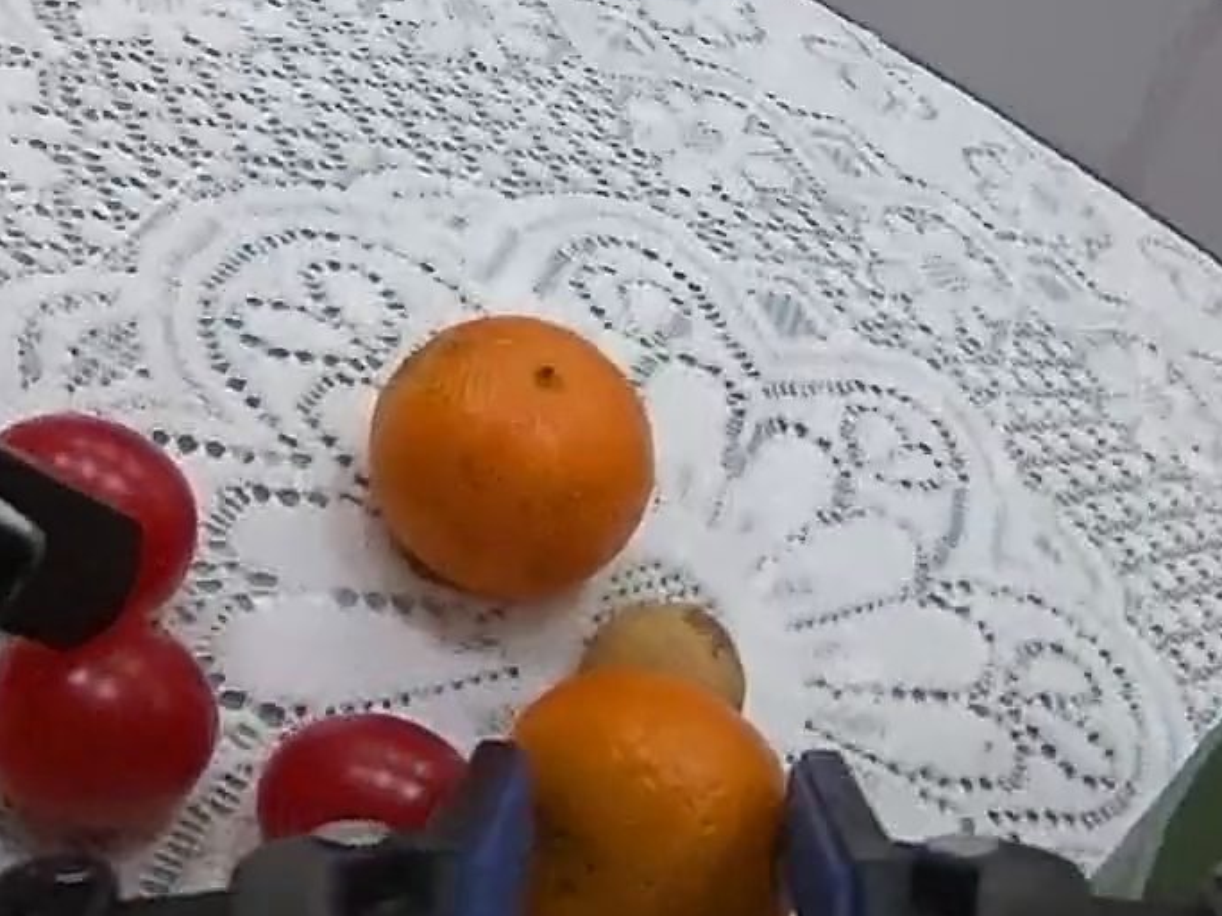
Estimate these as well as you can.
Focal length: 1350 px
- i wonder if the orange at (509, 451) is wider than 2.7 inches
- Nope.
